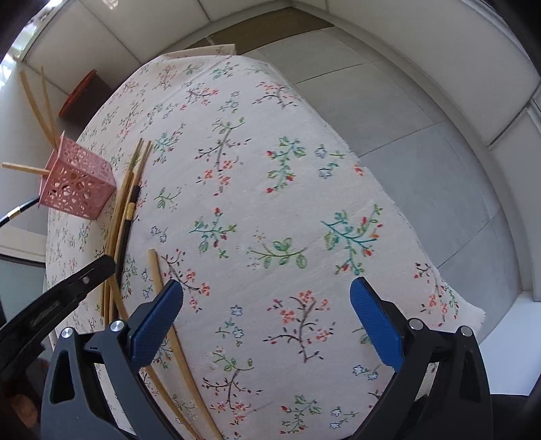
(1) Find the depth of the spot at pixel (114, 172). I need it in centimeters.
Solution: 23.5
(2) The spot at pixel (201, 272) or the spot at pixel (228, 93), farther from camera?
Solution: spot at pixel (228, 93)
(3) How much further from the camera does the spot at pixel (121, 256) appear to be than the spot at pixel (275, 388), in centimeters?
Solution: 6.2
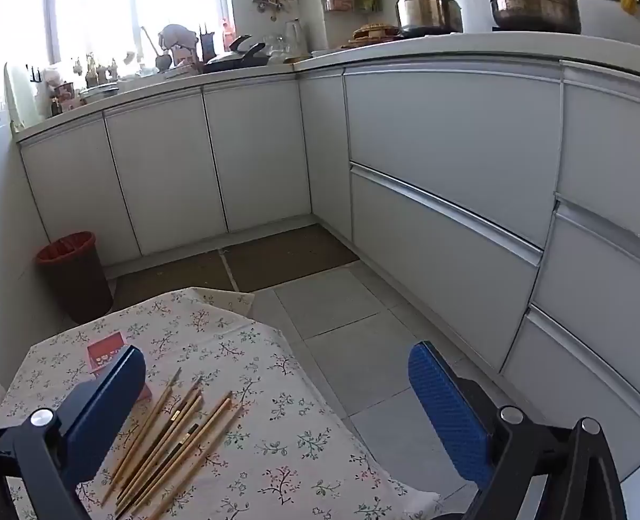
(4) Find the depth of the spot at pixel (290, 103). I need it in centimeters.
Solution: 127.6
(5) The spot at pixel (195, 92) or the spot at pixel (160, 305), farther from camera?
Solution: spot at pixel (195, 92)
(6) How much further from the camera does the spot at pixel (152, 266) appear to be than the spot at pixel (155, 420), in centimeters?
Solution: 93.4
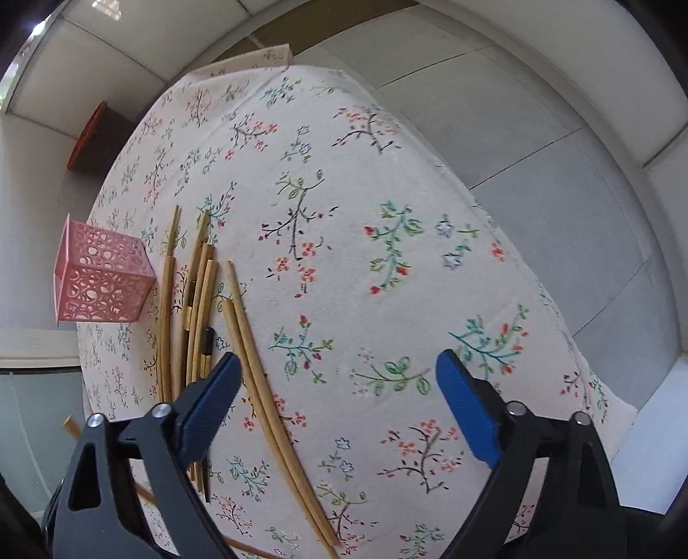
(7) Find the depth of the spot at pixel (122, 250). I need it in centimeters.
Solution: 19.9
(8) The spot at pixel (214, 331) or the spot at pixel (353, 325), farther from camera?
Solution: spot at pixel (214, 331)
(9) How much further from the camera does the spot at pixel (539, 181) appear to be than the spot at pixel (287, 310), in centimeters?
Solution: 17.2
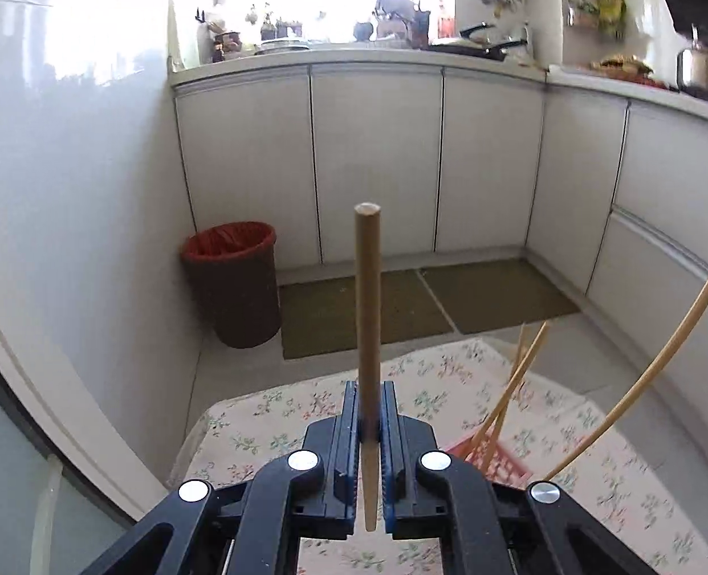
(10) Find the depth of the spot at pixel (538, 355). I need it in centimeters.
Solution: 89.6
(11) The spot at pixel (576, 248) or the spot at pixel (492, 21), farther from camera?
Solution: spot at pixel (492, 21)
